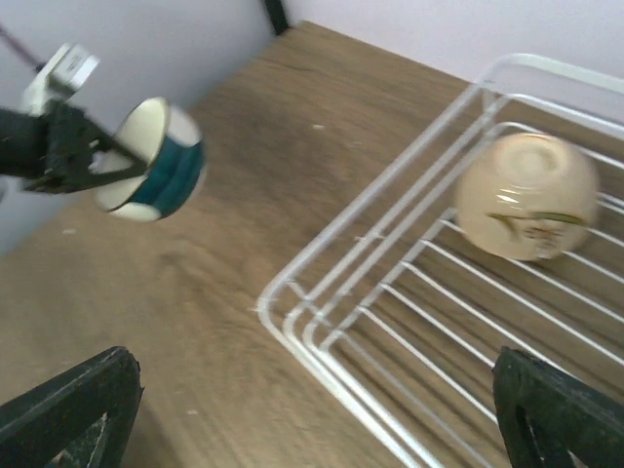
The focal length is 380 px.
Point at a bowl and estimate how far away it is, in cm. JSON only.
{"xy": [527, 194], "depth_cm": 29.2}
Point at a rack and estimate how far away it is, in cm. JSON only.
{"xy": [397, 314], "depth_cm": 34.7}
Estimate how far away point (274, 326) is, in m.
0.361
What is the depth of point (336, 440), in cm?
30.7
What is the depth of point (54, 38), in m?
0.491
